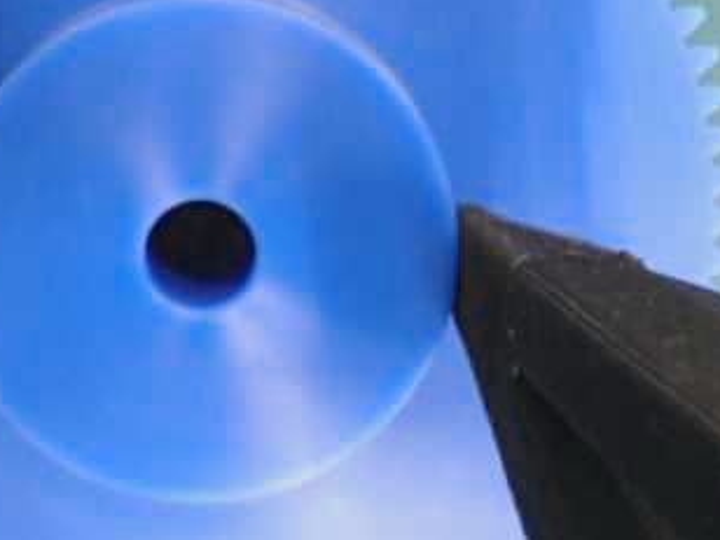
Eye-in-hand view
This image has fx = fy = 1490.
### Which of these two is further from the camera: the surface at (683, 398), the surface at (611, 494)?
the surface at (611, 494)

### Looking at this photo, what's the depth of the surface at (686, 314)?
about 4.8 inches

### Estimate how far from the lens the surface at (487, 239) is.
about 5.9 inches

### Between the surface at (618, 405) and the surface at (590, 487), which is further from where the shot was taken?
the surface at (590, 487)

### camera to the surface at (587, 407) distance pls
about 5.0 inches

### What is the distance between the surface at (590, 487) and the surface at (686, 314), measured point to point?
about 0.9 inches

